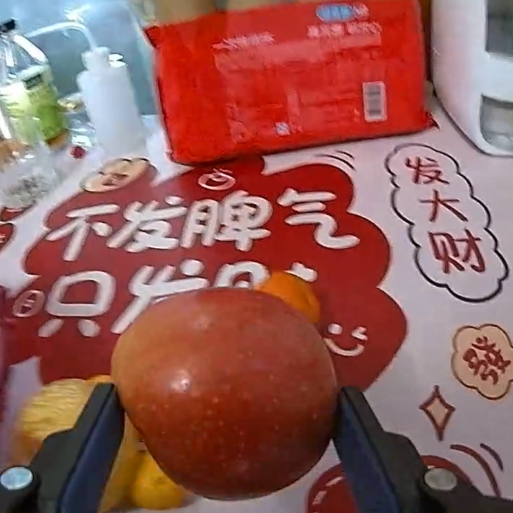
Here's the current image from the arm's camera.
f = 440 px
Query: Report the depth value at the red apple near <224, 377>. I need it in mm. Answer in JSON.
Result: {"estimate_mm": 98}
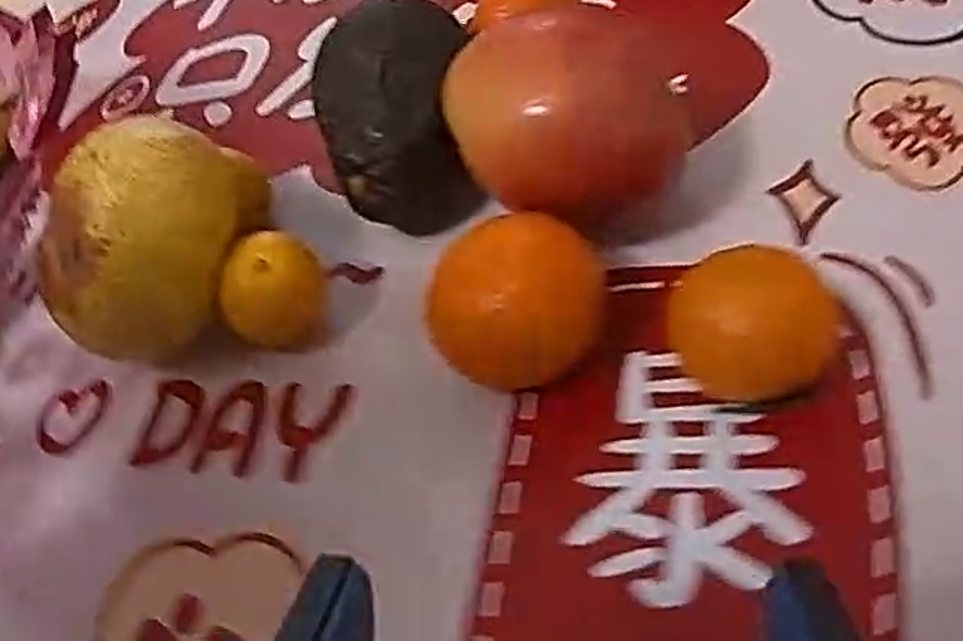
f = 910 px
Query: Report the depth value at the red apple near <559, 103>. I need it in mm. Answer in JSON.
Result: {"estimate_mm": 226}
